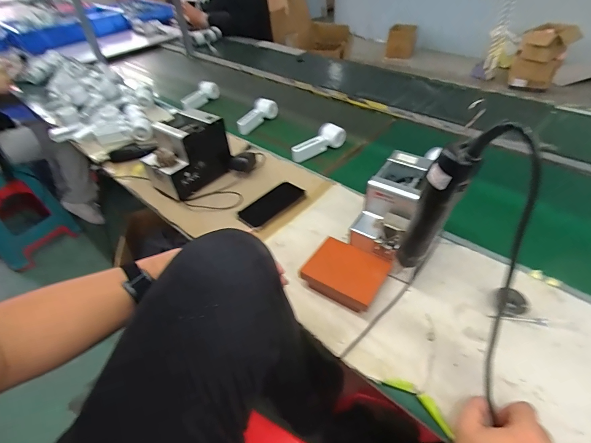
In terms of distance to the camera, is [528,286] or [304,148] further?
[304,148]

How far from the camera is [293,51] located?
5.977 ft

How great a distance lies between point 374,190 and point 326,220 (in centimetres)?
16.5

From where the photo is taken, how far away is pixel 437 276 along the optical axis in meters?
0.591

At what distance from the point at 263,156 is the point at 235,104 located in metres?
0.581

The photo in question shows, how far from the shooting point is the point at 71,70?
1638 mm

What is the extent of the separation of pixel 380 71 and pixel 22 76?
196.8cm

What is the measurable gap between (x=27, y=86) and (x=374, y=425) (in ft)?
8.043

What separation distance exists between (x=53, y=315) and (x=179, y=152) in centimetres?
49.5

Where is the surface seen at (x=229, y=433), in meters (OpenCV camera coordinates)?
(-0.080, 0.255, 0.391)

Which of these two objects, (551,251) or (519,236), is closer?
(519,236)

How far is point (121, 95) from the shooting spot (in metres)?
1.349

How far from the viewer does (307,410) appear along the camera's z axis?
0.641 metres

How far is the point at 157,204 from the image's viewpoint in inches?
32.42

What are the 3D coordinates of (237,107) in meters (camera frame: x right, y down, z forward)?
(-0.252, -0.493, 1.403)

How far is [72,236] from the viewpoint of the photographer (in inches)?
84.91

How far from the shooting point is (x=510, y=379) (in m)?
0.451

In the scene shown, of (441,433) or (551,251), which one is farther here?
(551,251)

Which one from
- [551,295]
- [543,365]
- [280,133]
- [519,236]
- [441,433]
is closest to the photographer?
[519,236]

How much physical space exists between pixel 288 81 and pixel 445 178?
4.158 ft

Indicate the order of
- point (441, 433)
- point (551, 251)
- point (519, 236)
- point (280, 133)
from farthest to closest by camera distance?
1. point (280, 133)
2. point (551, 251)
3. point (441, 433)
4. point (519, 236)

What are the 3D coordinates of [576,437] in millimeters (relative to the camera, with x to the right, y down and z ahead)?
(349, 268, 403)

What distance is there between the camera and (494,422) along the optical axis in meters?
0.374
